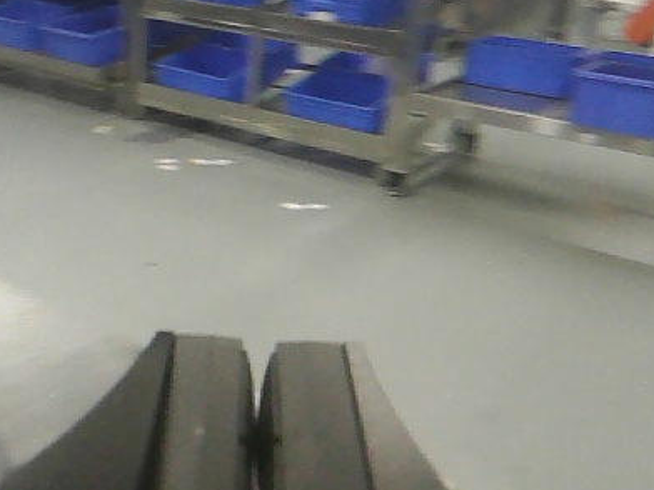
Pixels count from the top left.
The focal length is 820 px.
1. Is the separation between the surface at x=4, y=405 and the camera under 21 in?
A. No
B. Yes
B
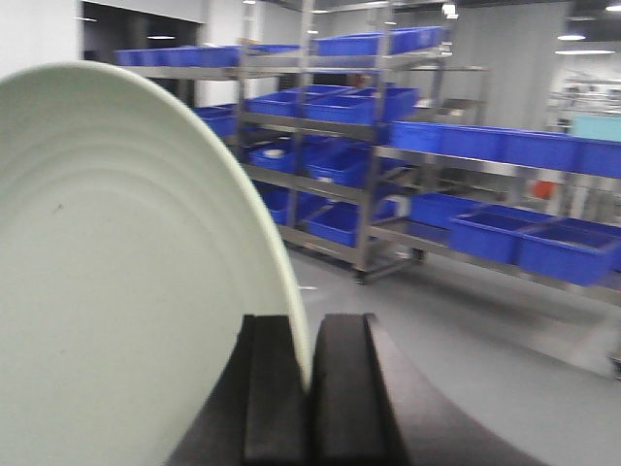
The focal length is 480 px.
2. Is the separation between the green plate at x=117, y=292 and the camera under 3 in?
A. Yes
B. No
B
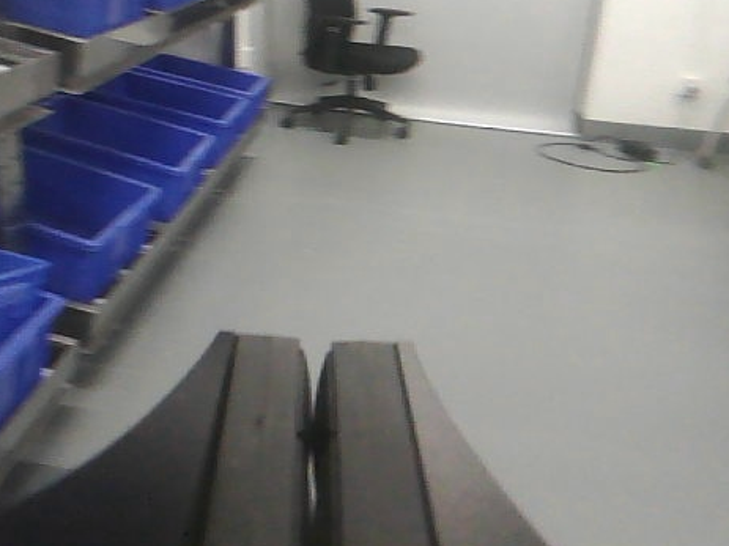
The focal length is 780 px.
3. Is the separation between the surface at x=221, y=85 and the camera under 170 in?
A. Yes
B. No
A
